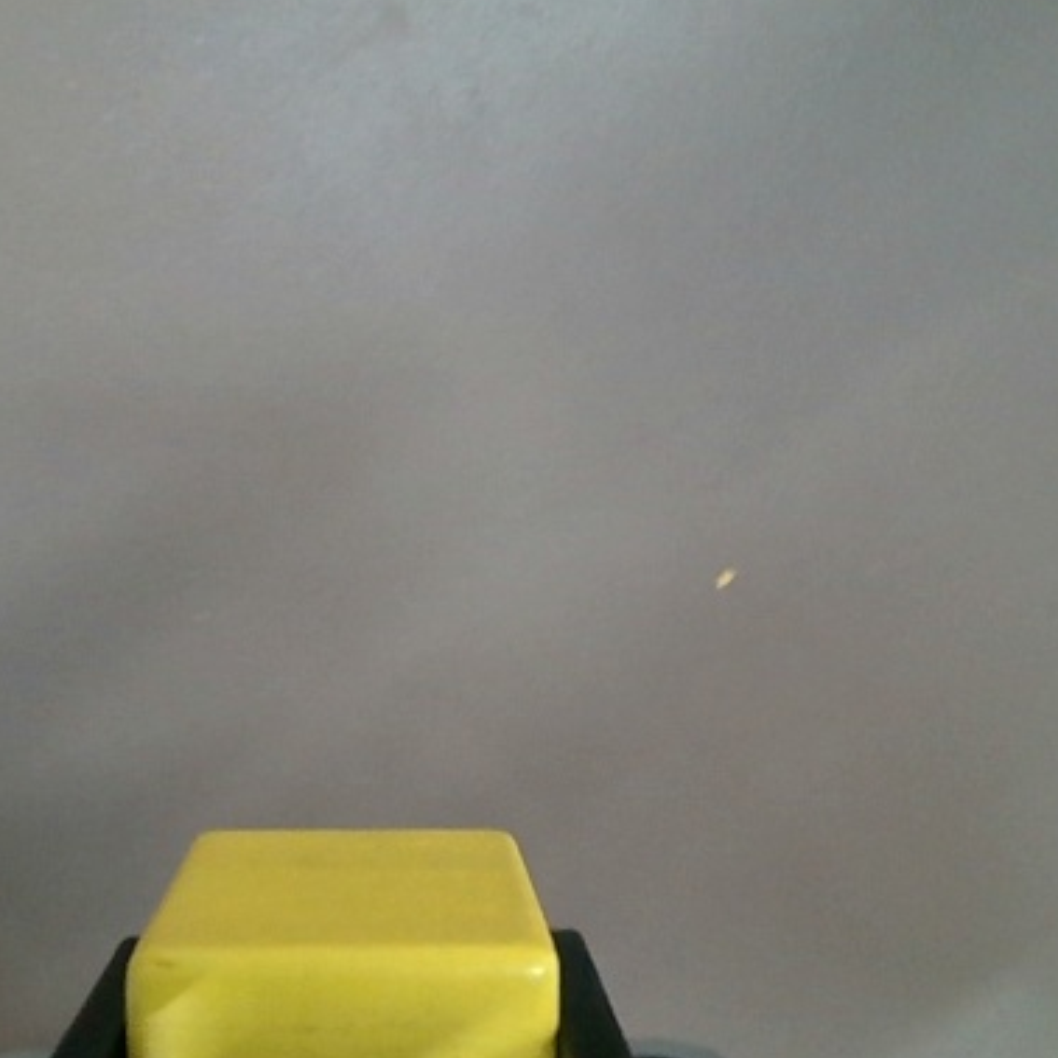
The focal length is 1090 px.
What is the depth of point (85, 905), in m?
0.364
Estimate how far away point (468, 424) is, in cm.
33.5
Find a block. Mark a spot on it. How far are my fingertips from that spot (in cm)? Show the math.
Where the fingertips would meet: at (352, 981), depth ≈ 16.4 cm
Block: at (340, 989), depth ≈ 12.2 cm
Forward = object depth - fingertip depth = 12.2 - 16.4 = -4.2 cm
Right of the fingertips ≈ 0.1 cm
Down from the fingertips ≈ -1.4 cm
Total distance = sqrt(forward^2 + right^2 + down^2) = sqrt((-4.2)^2 + 0.1^2 + (-1.4)^2) = 4.4 cm
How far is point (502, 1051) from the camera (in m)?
0.123
